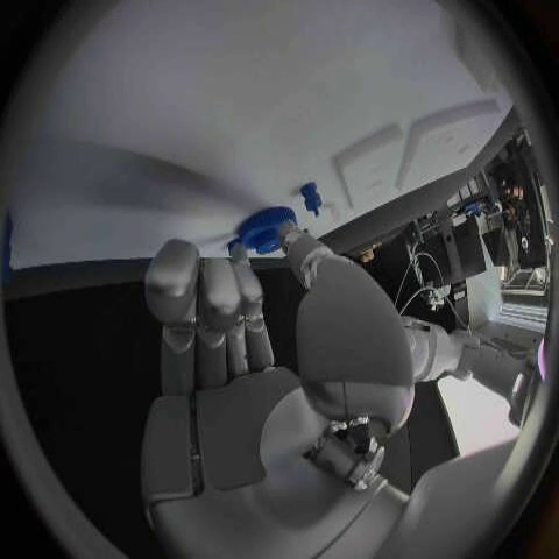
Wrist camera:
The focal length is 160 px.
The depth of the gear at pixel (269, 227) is 132 millimeters.
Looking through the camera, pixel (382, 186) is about 143 millimeters away.
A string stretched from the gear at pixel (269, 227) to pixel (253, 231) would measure 15 millimeters.
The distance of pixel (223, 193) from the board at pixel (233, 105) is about 54 millimeters.
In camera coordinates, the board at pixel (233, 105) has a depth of 45 millimeters.
